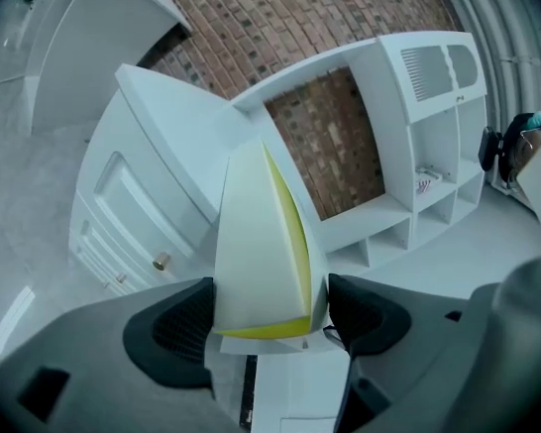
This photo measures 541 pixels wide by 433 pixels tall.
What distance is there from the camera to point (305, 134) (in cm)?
65.1

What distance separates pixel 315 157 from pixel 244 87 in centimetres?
48.2

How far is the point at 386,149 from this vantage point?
0.527 meters

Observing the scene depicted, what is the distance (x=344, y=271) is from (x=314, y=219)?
350 mm

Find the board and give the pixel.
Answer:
[257, 238]

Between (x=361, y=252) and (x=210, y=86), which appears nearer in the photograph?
(x=210, y=86)

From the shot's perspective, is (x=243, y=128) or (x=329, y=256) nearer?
(x=243, y=128)

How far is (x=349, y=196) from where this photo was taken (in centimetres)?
82.5

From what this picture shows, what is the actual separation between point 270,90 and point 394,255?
3.217ft

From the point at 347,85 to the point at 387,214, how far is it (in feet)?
2.085

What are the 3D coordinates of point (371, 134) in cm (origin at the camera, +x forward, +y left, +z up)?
(61.9, -51.8, 41.0)

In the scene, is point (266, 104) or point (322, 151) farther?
point (322, 151)

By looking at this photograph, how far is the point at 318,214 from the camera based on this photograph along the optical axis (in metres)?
0.903

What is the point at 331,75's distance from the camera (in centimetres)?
48.4

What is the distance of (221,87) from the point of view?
1.749 feet

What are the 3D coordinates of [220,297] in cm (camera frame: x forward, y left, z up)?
(8.0, 2.9, -4.8)

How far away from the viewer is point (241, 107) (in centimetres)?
42.6

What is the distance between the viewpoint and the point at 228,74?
0.500 m
